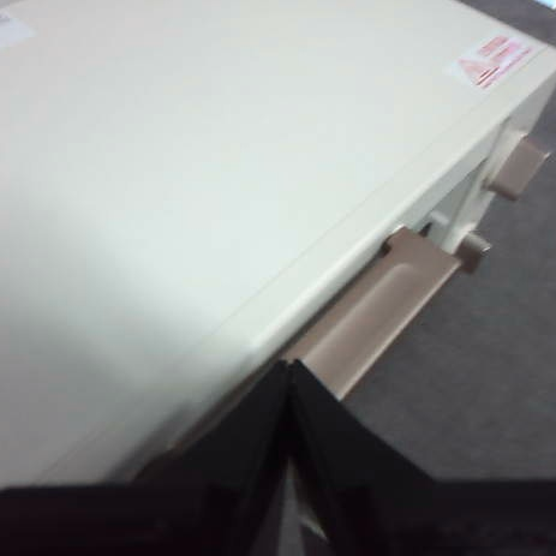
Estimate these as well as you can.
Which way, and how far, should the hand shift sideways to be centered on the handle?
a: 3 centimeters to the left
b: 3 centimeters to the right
b
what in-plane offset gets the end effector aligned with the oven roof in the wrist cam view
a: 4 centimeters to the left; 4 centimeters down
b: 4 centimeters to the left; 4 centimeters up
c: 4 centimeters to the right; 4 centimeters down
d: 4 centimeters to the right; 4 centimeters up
b
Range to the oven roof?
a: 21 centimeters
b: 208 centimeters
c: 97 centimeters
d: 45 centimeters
a
